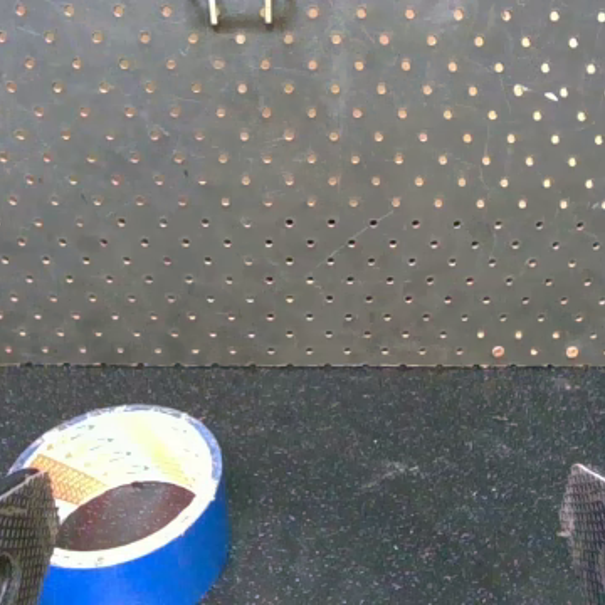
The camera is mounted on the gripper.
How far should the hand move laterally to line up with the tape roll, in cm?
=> 9.5 centimeters to the left, roughly.
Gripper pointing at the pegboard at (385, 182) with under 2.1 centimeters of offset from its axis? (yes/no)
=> no
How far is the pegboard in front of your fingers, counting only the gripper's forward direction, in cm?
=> Still 25.0 centimeters.
